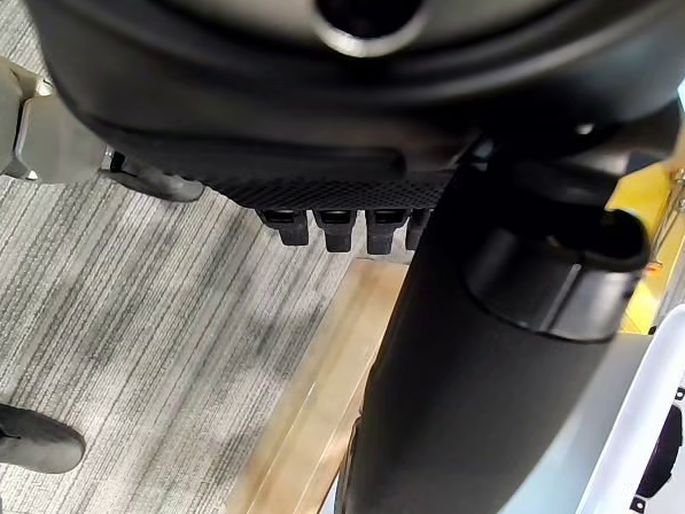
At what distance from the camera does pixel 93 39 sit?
5.0 centimetres

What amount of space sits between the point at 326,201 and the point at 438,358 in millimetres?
56

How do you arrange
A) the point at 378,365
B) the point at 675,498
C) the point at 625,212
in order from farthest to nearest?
1. the point at 675,498
2. the point at 378,365
3. the point at 625,212

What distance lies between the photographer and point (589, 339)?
2.37 inches

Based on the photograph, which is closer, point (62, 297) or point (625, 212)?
point (625, 212)

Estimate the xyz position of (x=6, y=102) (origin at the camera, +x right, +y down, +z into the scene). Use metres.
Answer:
(-0.220, -0.101, 0.247)

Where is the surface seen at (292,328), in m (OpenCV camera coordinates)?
(-0.086, 0.126, 0.607)

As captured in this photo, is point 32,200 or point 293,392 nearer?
point 32,200

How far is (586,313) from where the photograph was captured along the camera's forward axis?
2.28 inches

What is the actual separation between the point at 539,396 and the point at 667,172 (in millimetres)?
1071

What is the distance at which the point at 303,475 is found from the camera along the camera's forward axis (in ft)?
1.588

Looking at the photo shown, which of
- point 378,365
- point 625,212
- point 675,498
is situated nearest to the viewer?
point 625,212

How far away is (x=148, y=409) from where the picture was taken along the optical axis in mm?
522

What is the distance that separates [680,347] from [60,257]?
0.674 m

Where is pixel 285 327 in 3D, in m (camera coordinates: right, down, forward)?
(-0.097, 0.122, 0.600)

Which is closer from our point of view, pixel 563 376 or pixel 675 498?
pixel 563 376

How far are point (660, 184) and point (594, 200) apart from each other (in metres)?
1.039

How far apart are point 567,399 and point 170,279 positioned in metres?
0.541

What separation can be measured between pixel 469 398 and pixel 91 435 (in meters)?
0.608

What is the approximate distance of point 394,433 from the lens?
8.6 centimetres

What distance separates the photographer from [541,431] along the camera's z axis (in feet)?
0.237

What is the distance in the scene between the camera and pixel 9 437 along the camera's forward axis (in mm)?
451

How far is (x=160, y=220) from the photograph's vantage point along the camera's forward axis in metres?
0.514
